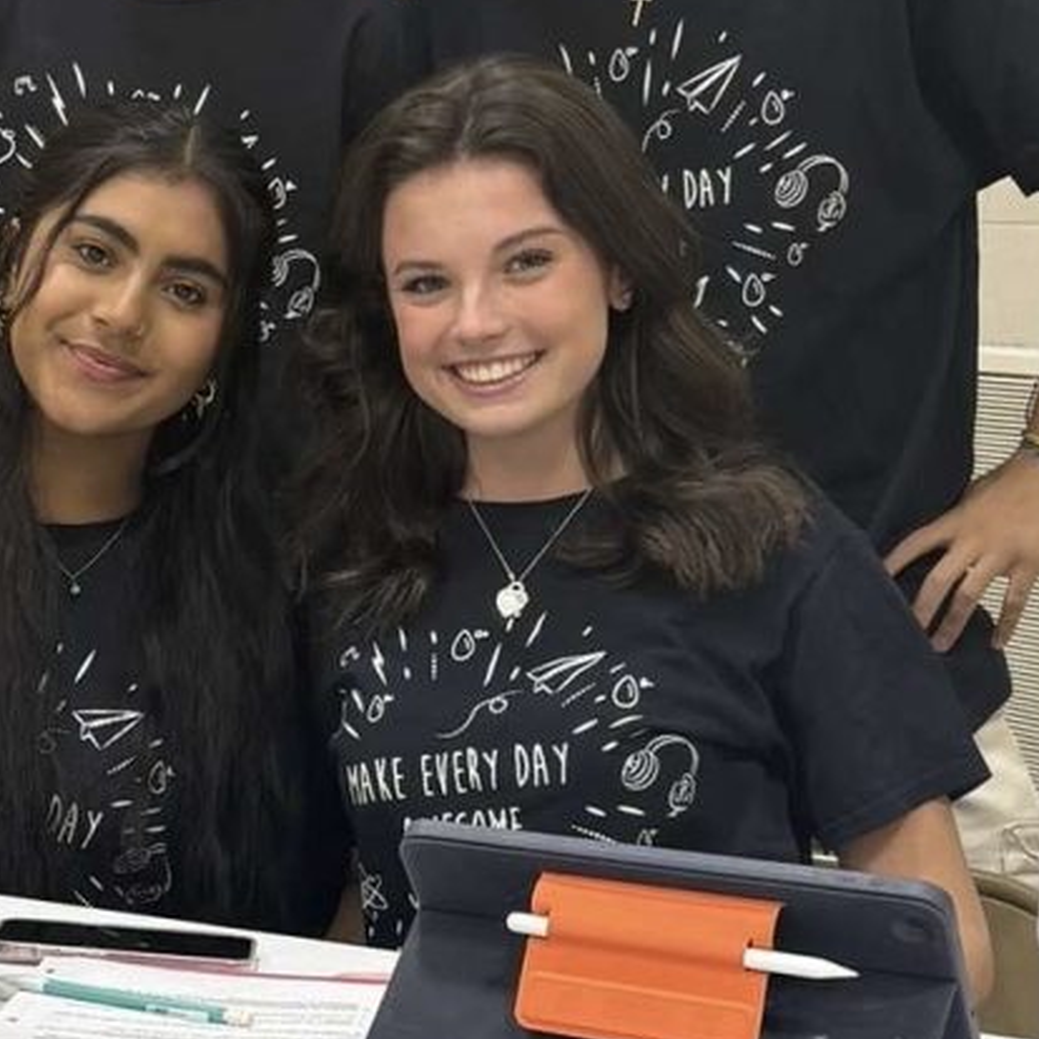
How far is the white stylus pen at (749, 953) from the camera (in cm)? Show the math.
Edges: (505, 917), (857, 971)
Actual size across the view ≈ 17.0 cm
Size in pixels = sqrt((857 - 505)^2 + (971 - 917)^2) = 356 px
Focal length ≈ 2570 px
Depth = focal length * actual size / size in pixels = 2570 * 17.0 / 356 = 122.7 cm
